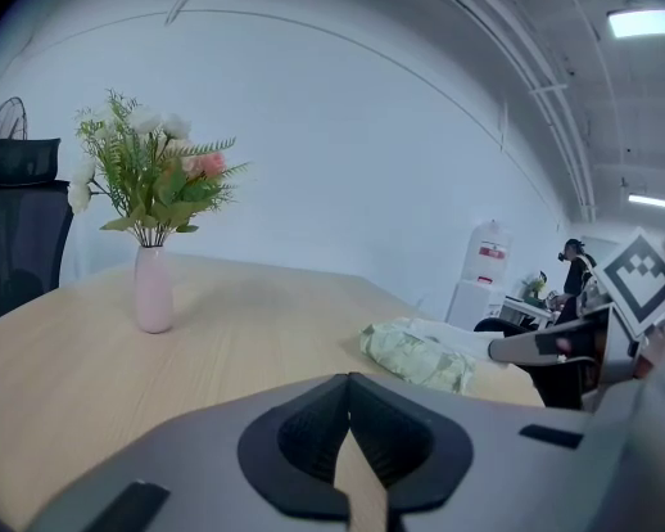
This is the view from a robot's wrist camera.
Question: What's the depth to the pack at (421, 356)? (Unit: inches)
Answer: Close to 8.6 inches.

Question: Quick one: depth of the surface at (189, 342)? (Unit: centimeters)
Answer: Roughly 22.9 centimeters from the viewpoint.

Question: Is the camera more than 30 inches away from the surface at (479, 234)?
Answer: yep

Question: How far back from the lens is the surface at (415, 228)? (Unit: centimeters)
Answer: 106.9 centimeters.

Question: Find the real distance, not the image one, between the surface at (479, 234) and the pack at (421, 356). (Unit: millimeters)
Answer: Estimated: 1402 millimeters.

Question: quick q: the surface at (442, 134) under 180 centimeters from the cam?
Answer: yep

